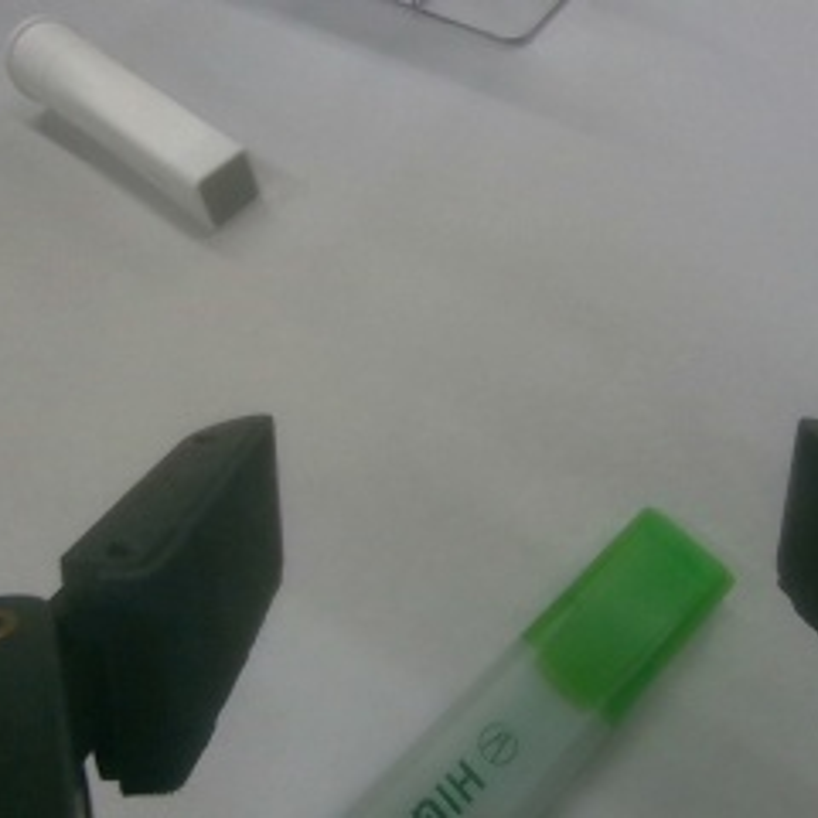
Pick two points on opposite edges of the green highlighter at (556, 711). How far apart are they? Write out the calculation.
Actual size ≈ 2.2 cm
Edges: (504, 660), (594, 748)
Apparent size = sqrt((594 - 504)^2 + (748 - 660)^2) = 126 px
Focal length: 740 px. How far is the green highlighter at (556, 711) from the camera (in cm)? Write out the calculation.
Distance from the camera = focal length * actual size / apparent size = 740 * 2.2 / 126 = 12.9 cm
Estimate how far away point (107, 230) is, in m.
0.215
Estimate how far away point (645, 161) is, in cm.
22.3
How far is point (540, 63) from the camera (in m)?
0.246
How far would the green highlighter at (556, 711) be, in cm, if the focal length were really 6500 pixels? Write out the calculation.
Distance from the camera = focal length * actual size / apparent size = 6500 * 2.2 / 126 = 113.5 cm
